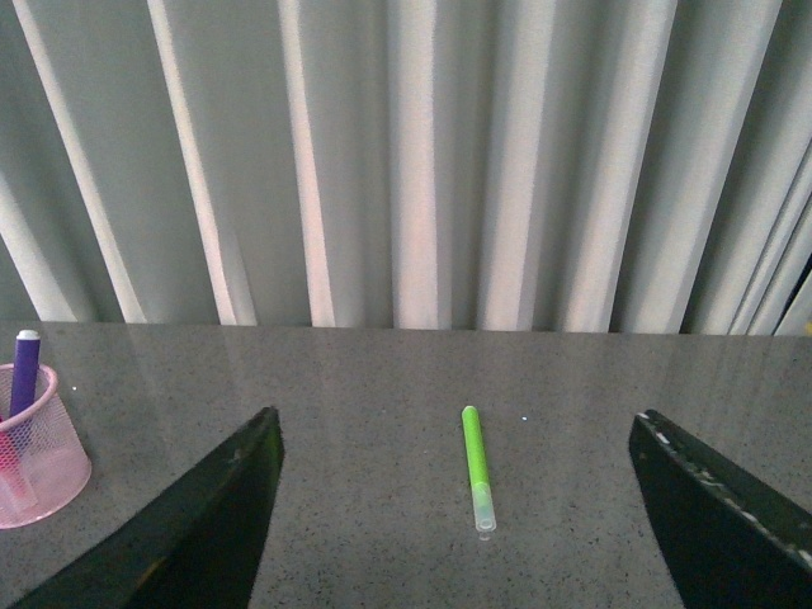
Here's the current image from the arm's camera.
Right now, the purple pen is forty-two centimetres from the gripper tips.
